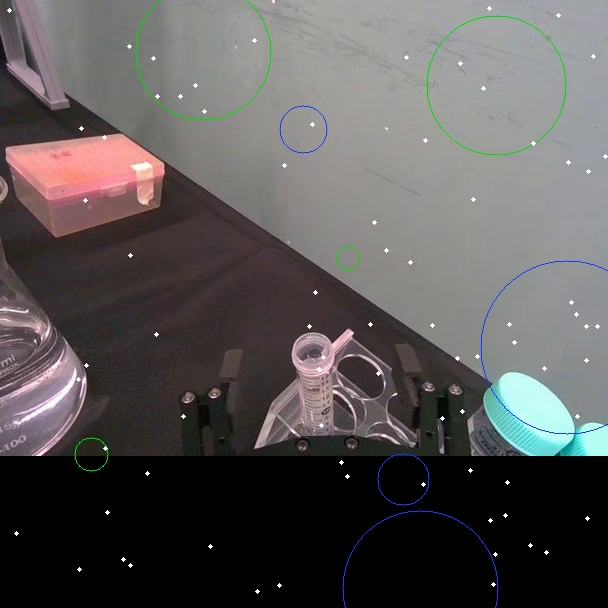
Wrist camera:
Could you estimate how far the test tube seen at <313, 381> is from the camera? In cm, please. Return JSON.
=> {"result_cm": 15.9}
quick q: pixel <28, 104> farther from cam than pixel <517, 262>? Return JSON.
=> {"result": false}
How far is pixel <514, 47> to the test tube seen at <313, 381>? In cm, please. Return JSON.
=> {"result_cm": 57.7}
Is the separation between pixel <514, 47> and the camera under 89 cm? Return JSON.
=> {"result": true}
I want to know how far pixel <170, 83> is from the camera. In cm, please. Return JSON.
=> {"result_cm": 96.7}
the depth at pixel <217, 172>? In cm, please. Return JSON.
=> {"result_cm": 98.6}
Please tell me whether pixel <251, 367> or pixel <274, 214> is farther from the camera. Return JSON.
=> {"result": "pixel <274, 214>"}
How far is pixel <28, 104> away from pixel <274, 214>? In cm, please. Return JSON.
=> {"result_cm": 52.5}
